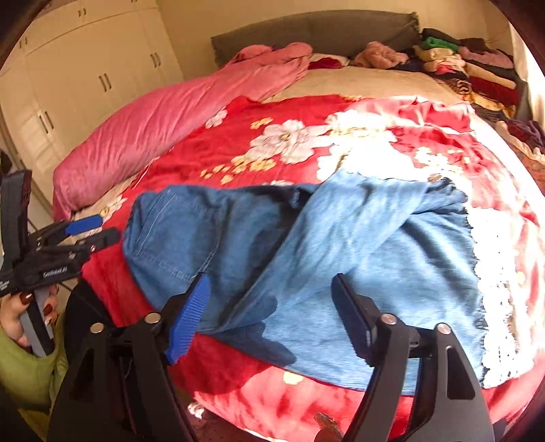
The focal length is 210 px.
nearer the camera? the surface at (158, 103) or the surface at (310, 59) surface at (158, 103)
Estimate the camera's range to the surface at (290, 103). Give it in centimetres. 52.6
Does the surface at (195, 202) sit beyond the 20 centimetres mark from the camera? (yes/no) yes
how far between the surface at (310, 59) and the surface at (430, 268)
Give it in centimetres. 182.9
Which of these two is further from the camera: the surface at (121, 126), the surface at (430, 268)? surface at (121, 126)
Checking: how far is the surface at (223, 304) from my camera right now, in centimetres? 18.6
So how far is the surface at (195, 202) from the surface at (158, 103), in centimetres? 49.4
